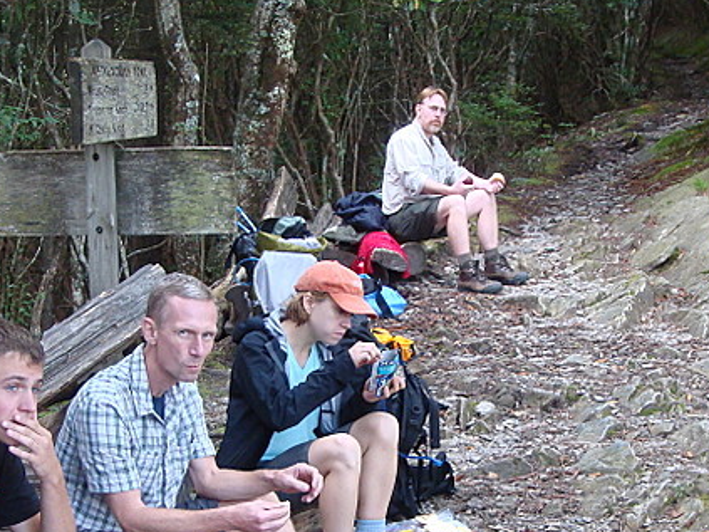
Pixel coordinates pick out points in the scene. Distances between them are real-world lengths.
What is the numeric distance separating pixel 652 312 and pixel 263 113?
3513mm

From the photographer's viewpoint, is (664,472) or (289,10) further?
(289,10)

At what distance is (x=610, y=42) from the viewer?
59.6 ft

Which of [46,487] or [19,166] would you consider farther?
[19,166]

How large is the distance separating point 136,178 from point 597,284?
5279 millimetres

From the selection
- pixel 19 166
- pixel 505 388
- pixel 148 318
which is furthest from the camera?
pixel 505 388

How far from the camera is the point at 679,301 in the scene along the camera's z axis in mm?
8575

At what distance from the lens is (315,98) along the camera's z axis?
1248 centimetres

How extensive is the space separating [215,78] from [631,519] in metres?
8.03

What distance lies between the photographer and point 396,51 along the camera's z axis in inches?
543

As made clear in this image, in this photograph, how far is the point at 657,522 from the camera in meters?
5.03

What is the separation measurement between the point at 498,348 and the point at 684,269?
2.03 m

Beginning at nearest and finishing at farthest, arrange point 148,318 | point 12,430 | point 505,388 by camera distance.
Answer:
point 12,430 → point 148,318 → point 505,388

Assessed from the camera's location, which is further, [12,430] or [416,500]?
[416,500]

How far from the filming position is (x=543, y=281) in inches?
377

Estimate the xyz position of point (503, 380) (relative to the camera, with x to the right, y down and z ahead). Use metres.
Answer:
(0.89, 0.68, 7.12)

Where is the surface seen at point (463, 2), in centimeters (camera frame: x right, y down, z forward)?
(132, -317, 1474)

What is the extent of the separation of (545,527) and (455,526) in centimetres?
42

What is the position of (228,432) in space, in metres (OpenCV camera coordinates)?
(-0.47, 0.62, 4.46)

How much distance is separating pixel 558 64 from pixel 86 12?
1034 centimetres

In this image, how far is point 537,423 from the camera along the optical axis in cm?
651

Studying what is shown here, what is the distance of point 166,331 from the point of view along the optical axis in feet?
12.8

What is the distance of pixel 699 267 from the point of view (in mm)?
8964
